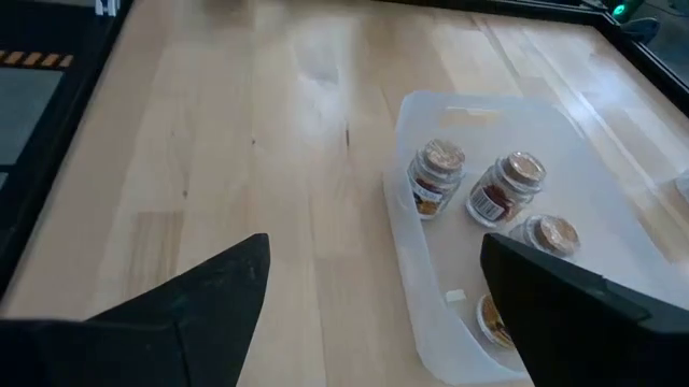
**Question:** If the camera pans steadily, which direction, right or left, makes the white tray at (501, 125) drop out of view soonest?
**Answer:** Left.

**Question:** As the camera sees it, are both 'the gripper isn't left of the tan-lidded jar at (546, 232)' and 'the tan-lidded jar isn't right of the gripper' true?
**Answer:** No.

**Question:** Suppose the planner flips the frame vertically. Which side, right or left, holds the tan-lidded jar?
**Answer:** Right.

